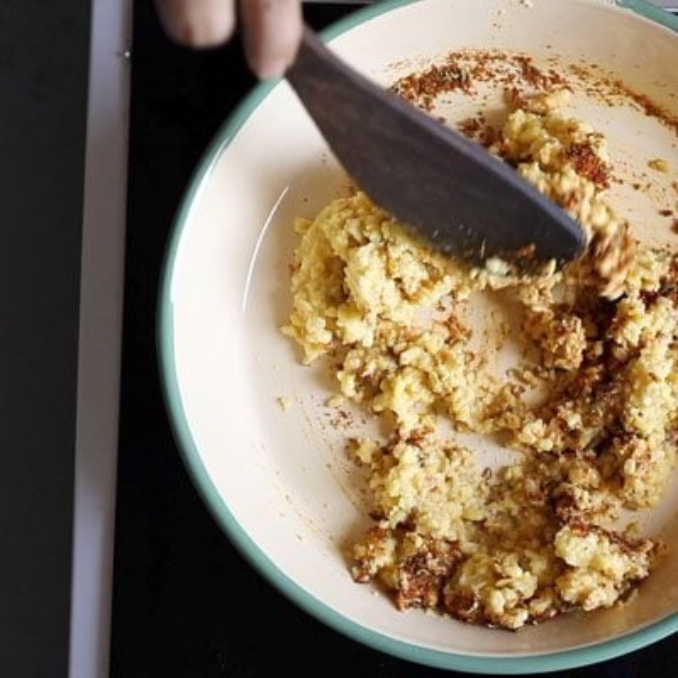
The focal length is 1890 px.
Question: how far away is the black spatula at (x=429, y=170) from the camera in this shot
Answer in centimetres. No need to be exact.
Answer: ~63 cm.

